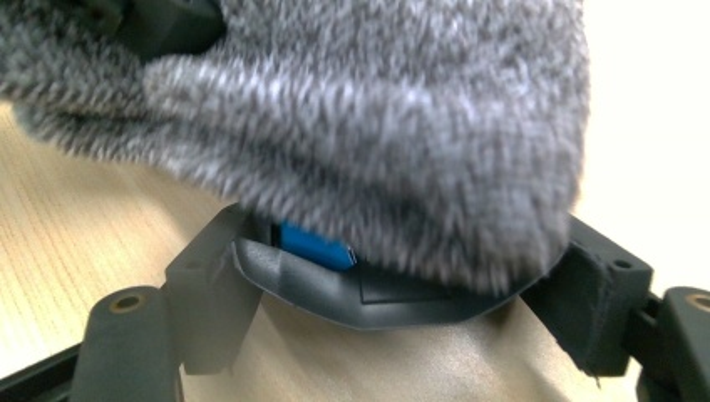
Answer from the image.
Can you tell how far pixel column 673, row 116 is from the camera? ~13.4 centimetres
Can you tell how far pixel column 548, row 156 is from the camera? ~6.4 centimetres
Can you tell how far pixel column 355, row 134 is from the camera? ~6.9 centimetres
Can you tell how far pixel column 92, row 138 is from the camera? ~8.9 centimetres
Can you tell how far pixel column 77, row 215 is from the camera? ~11.5 centimetres
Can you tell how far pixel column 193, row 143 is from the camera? ~8.2 centimetres
